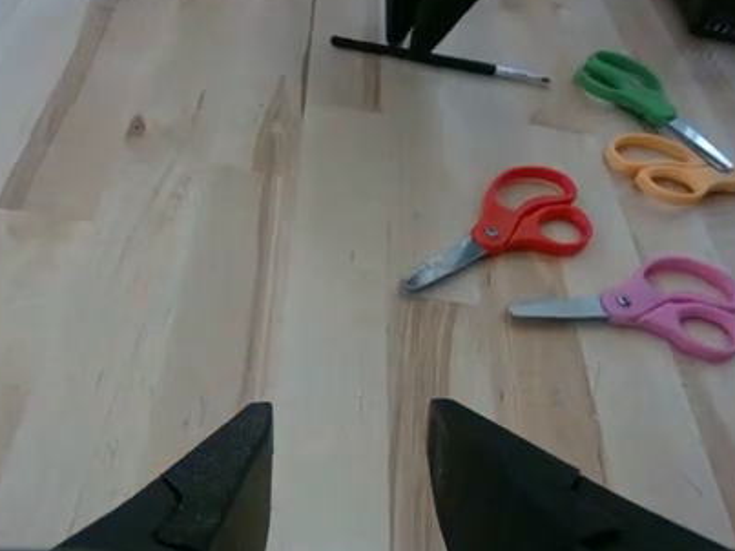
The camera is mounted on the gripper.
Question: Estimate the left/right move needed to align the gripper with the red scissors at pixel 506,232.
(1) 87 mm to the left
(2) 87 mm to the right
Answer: 2

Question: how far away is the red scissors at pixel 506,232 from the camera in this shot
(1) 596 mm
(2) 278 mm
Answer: 2

